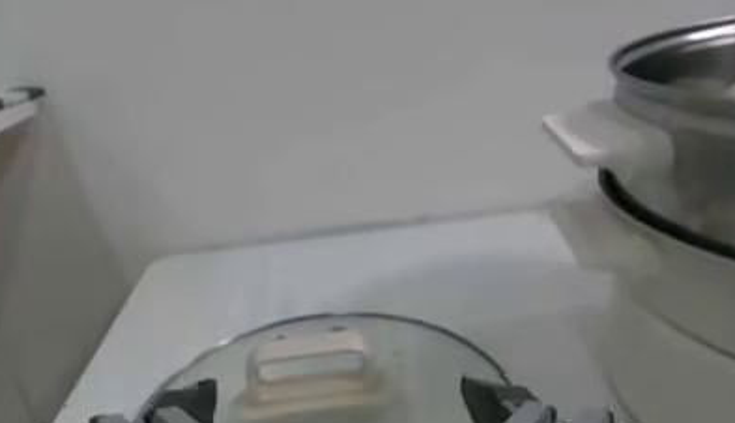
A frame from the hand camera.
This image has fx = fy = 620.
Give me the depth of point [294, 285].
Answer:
629 millimeters.
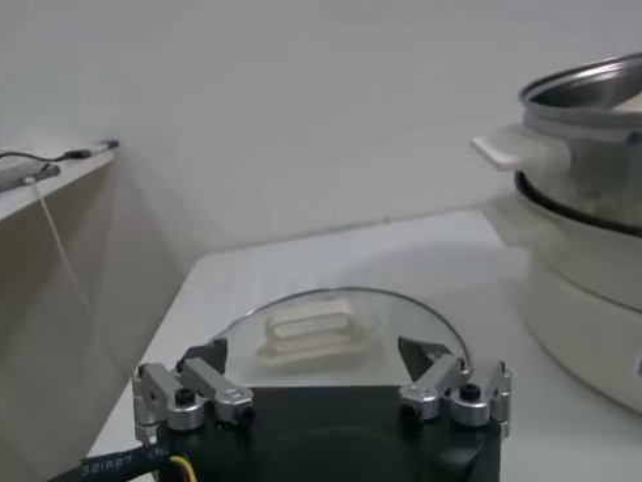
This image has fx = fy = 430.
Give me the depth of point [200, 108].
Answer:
662 millimeters.
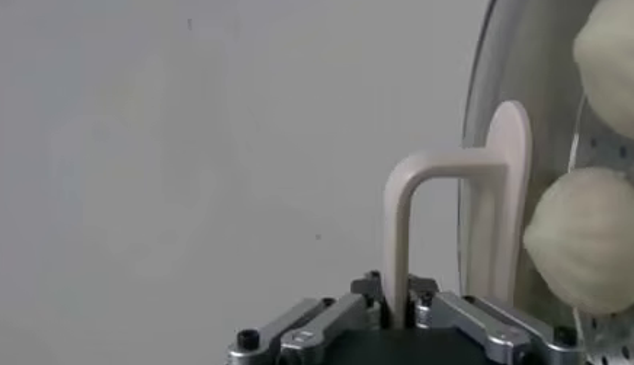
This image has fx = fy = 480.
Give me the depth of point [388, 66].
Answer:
509 millimeters.
